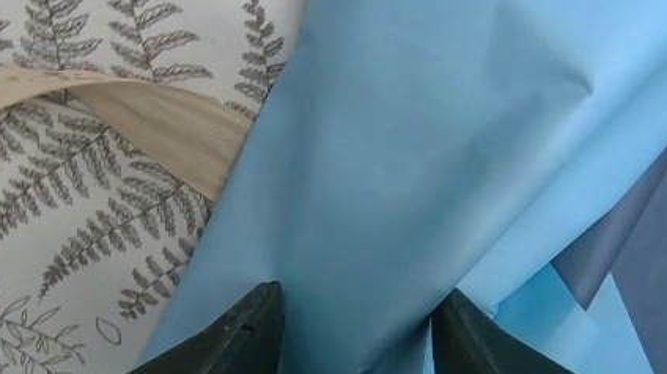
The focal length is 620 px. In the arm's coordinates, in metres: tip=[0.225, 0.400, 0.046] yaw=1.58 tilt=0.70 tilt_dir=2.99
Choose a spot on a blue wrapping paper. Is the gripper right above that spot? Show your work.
Blue wrapping paper: pixel (537, 0)
Where the gripper would land: (355, 298)
Error right in the picture ≈ 0.034 m
Error up in the picture ≈ 0.067 m
Picture right, in the arm's axes = (cos(yaw), sin(yaw)) = (cos(1.58), sin(1.58)) = (-0.009, 1.000)
Picture up, in the arm's axes = (-sin(yaw), cos(yaw)) = (-1.000, -0.009)
Move = error right × picture right + error up × picture up = 0.034 × (-0.009, 1.000) + 0.067 × (-1.000, -0.009) = (-0.067, 0.033) m
Target = tip + move = (0.225, 0.400) + (-0.067, 0.033) = (0.158, 0.433) m
Distance to move = √((-0.067)² + 0.033²) = 0.075 m
Lined up (within 0.02 m)? 0.075 ≥ 0.02, so no
